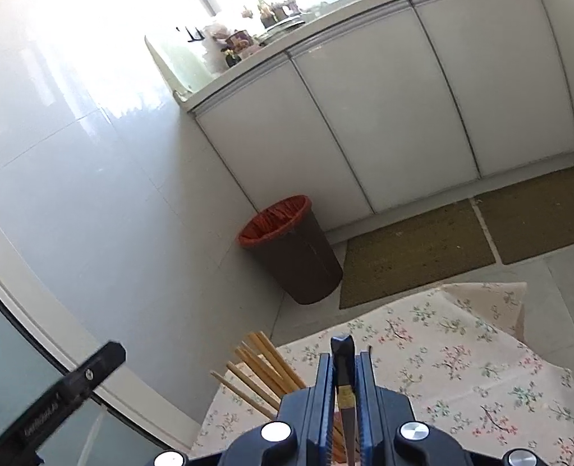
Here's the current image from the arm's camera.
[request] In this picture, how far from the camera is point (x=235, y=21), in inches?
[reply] 57.1 inches
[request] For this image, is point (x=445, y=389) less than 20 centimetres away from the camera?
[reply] no
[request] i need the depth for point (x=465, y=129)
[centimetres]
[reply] 96.6 centimetres
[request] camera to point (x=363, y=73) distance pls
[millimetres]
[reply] 959 millimetres
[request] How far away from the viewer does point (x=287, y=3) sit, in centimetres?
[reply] 138.6 centimetres
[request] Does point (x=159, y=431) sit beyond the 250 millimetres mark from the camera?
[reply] yes
